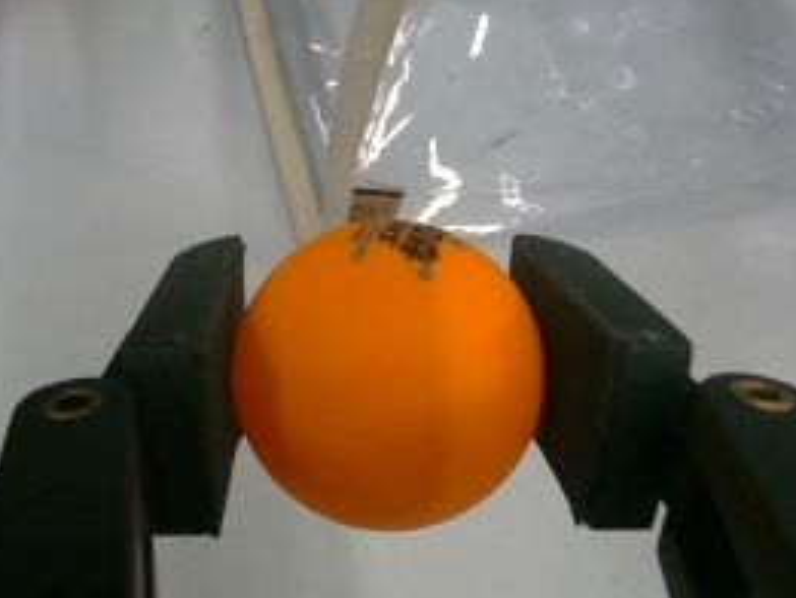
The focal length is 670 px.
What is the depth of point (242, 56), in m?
0.290
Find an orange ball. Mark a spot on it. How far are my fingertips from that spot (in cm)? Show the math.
Where the fingertips would meet: at (383, 343), depth ≈ 11.2 cm
Orange ball: at (391, 373), depth ≈ 8.2 cm
Ahead = object depth − fingertip depth = 8.2 − 11.2 = -3.0 cm
Right of the fingertips ≈ -0.1 cm
Down from the fingertips ≈ 0.2 cm
Distance = √(ahead² + right² + down²) = √((-3.0)² + (-0.1)² + 0.2²) = 3.0 cm
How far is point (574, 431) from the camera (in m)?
0.084
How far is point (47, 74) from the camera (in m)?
0.293
